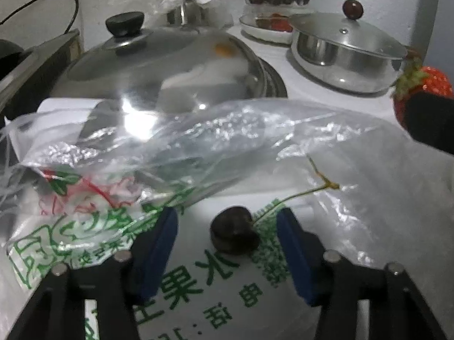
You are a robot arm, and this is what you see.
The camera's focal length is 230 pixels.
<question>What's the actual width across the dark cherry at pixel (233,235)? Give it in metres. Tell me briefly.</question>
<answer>The dark cherry at pixel (233,235) is approximately 0.024 m in width.</answer>
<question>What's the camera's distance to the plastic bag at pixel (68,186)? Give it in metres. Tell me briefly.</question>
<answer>The depth of the plastic bag at pixel (68,186) is 0.110 m.</answer>
